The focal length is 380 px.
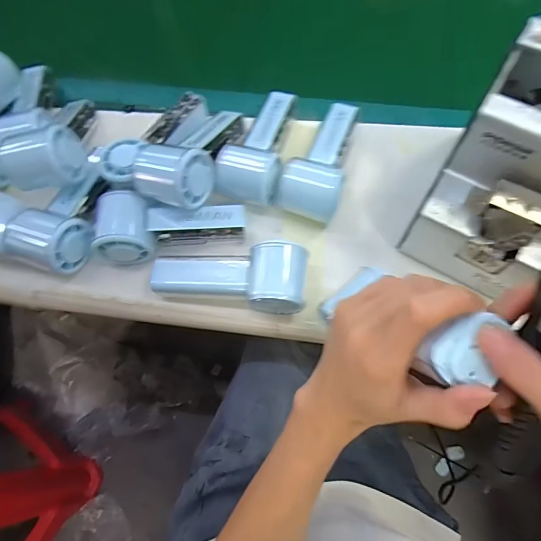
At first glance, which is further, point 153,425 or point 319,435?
point 153,425

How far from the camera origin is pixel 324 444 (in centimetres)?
27.2

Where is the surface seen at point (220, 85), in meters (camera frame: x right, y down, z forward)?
(-0.181, -0.664, 1.348)

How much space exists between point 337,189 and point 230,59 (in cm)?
115.9

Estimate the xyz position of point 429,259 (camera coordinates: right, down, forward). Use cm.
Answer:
(16.0, -1.2, 37.6)

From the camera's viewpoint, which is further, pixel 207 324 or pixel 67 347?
pixel 67 347

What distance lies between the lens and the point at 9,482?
27.55 inches

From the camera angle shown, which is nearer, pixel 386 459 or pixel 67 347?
pixel 386 459

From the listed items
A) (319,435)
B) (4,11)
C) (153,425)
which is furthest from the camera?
(153,425)

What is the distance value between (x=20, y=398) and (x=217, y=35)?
1.204m

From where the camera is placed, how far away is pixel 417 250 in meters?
0.377

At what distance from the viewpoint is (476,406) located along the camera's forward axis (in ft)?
0.626

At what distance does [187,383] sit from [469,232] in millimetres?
891

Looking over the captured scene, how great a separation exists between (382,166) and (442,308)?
0.913 feet

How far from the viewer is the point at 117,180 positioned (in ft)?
1.226

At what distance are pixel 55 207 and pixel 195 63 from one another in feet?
3.643

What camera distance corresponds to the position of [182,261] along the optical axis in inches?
14.88

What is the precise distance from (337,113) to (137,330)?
0.833 metres

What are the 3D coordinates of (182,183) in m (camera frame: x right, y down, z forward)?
(-0.081, -0.080, 0.345)

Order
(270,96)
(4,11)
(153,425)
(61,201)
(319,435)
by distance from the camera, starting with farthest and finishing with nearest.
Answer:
(153,425) → (4,11) → (270,96) → (61,201) → (319,435)

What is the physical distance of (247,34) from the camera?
1.227 meters

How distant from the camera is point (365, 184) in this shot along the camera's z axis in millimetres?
422

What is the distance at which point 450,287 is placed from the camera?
0.656 ft
